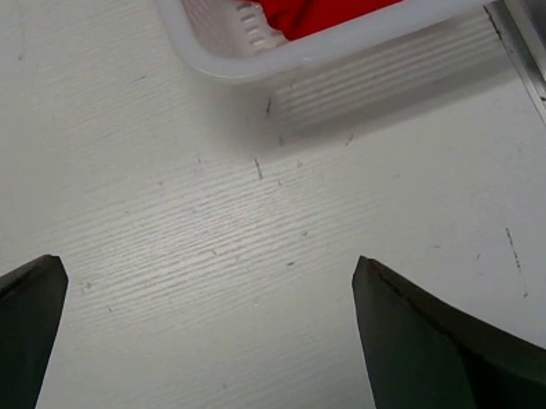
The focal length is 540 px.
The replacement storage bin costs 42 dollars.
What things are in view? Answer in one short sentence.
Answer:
A white plastic container with something red in it and dark gripper fingers are seen over a scuffed white surface.
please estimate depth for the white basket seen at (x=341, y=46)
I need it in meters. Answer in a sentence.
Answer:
The distance from the camera to the white basket seen at (x=341, y=46) comes out to 0.278 metres.
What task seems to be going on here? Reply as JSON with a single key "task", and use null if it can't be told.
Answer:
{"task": null}
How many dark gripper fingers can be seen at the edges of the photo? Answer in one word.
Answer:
Two
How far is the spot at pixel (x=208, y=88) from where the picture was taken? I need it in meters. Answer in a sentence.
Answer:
The camera depth at the spot at pixel (x=208, y=88) is 0.386 metres.
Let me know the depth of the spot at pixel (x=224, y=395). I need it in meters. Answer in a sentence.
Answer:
Seen from the camera, the spot at pixel (x=224, y=395) lies at a depth of 0.348 metres.
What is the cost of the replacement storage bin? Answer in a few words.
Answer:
42 dollars
